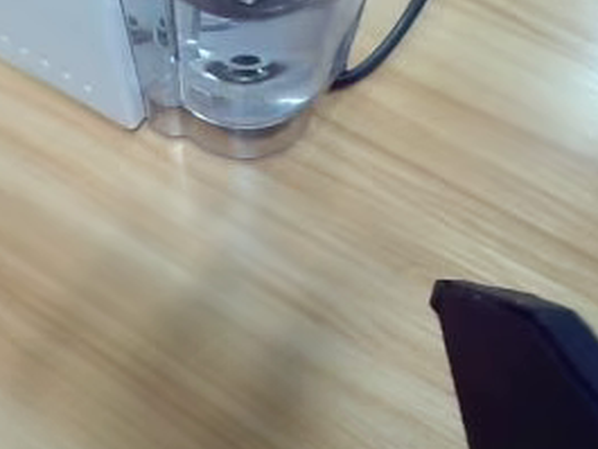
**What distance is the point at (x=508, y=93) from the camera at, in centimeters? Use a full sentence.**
Relative to the camera, the point at (x=508, y=93) sits at a depth of 33.7 centimeters.

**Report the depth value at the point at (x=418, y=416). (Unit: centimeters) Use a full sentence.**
The distance between the lens and the point at (x=418, y=416) is 27.2 centimeters.

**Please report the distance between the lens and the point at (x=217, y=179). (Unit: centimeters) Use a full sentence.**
The point at (x=217, y=179) lies at roughly 30.6 centimeters from the camera.

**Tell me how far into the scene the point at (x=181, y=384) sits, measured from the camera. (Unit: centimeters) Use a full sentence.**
The camera is separated from the point at (x=181, y=384) by 26.7 centimeters.

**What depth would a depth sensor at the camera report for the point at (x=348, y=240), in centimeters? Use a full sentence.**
Measured from the camera, the point at (x=348, y=240) is 30.0 centimeters away.

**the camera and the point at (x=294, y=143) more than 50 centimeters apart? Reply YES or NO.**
NO.

